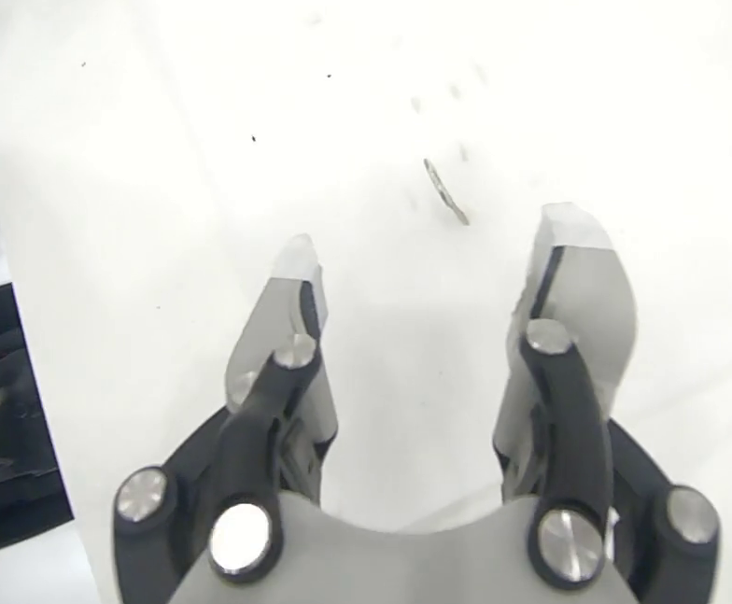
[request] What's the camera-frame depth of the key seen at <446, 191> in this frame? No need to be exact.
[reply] 0.18 m
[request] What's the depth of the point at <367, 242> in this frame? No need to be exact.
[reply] 0.18 m
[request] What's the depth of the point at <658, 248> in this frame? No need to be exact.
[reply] 0.16 m
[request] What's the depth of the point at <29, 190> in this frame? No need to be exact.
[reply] 0.22 m
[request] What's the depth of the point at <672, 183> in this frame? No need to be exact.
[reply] 0.16 m
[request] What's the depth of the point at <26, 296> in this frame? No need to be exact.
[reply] 0.22 m
